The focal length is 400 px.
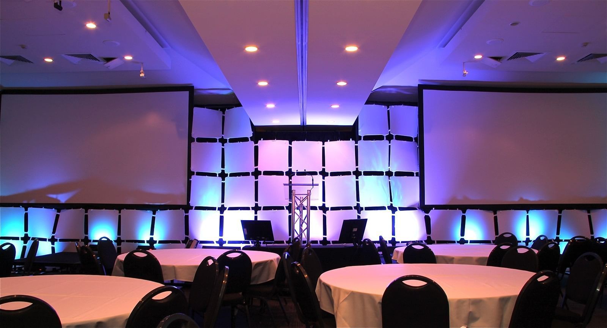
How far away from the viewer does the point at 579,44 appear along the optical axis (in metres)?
5.79

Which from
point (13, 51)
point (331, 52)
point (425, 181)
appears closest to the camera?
point (331, 52)

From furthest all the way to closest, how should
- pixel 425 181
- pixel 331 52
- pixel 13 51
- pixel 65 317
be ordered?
pixel 425 181
pixel 13 51
pixel 331 52
pixel 65 317

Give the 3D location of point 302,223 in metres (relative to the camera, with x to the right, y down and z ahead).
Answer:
(-0.03, 1.20, 8.20)

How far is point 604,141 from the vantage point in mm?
8234

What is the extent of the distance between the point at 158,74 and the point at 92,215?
3125mm

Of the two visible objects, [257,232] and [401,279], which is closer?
[401,279]

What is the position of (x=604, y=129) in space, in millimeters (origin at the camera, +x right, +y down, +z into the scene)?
(6180, -714, 8258)

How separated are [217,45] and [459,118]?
5616 mm

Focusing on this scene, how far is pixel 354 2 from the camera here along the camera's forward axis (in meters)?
3.48

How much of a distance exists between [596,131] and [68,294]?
9.53 meters

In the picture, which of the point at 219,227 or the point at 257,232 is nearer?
the point at 257,232

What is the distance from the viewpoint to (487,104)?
823cm

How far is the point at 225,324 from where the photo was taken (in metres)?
4.62

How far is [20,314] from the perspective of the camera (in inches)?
73.1

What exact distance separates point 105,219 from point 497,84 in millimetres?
8471

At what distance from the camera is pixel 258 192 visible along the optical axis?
851 cm

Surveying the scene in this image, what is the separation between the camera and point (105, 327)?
2.21 metres

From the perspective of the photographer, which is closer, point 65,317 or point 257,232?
point 65,317

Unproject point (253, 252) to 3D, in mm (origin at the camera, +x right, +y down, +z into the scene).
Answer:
(-646, 1151, 5242)

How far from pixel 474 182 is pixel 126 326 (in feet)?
24.6

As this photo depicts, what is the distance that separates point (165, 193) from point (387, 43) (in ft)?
18.5

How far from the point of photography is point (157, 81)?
815cm
